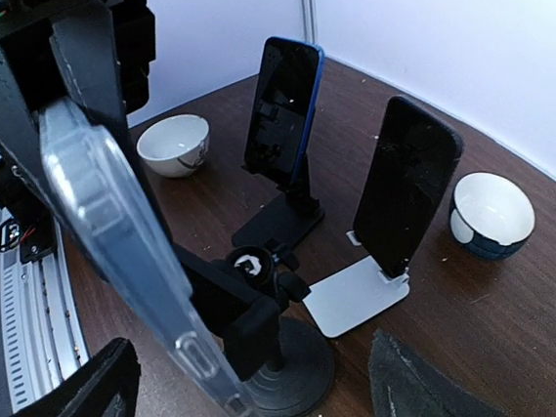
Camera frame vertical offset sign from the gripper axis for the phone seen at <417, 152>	up
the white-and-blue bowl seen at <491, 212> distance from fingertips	41 centimeters
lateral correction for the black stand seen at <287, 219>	right
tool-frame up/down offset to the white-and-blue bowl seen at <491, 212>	9 centimeters down
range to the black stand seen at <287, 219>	43 centimeters
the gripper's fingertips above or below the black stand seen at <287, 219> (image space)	below
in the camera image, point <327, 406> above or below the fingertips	below
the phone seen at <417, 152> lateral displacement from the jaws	12 centimeters to the right
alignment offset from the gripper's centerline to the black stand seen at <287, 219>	5 centimeters to the right and 13 centimeters down
